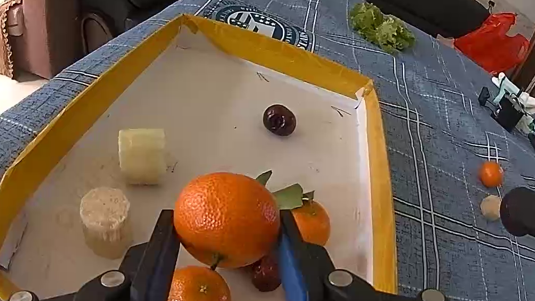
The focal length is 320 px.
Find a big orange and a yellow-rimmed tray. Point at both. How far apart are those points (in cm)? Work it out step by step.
Big orange: at (226, 217), depth: about 9.7 cm
Yellow-rimmed tray: at (201, 79), depth: about 30.9 cm
Offset in the image plane: about 8.6 cm
Depth offset = 30.9 - 9.7 = 21.2 cm
Straight-line distance = sqrt(offset in the image plane^2 + depth offset^2) = sqrt(8.6^2 + 21.2^2) = 22.9 cm
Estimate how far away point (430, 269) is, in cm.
20.2
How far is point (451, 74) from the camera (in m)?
0.515
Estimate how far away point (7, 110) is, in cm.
22.9
